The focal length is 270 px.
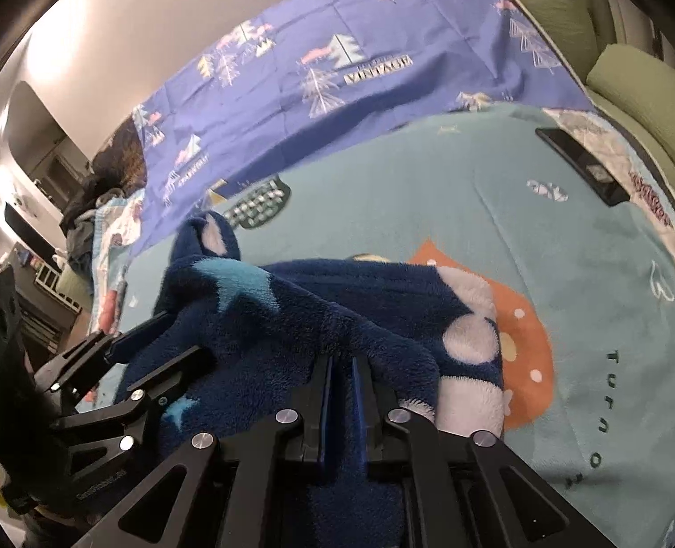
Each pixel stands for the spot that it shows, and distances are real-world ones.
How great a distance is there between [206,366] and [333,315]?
0.072 m

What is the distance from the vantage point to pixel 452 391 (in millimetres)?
98

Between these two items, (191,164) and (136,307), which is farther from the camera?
(191,164)

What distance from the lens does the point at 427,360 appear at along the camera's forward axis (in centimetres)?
10.4

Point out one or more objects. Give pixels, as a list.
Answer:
- teal blanket (587, 248)

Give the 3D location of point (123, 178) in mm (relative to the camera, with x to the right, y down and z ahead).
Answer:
(-1052, -492, 989)

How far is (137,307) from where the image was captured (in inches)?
14.02

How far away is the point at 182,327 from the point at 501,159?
1.090 ft

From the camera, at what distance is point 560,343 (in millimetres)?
118

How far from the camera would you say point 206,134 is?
75.1cm

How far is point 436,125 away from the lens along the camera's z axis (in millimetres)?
337

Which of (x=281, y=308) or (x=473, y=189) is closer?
(x=281, y=308)

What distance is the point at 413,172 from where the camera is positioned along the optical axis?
26.9 centimetres

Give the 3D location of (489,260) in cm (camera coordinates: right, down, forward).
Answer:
(10.5, -1.1, 16.9)

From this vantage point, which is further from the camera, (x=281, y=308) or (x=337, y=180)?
(x=337, y=180)

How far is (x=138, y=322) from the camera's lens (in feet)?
1.052

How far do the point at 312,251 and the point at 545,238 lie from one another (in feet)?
0.642

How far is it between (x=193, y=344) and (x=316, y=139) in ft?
1.656
